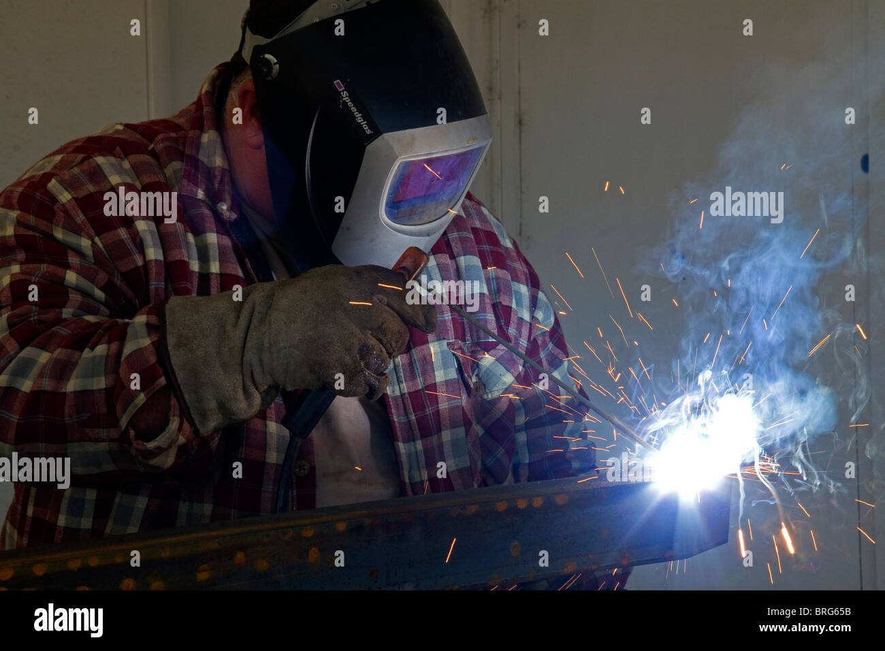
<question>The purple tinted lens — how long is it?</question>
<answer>4.1 inches</answer>
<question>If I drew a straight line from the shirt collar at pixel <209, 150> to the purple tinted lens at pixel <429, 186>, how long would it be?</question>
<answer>8.7 inches</answer>
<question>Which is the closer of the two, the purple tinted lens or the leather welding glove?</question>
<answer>the leather welding glove</answer>
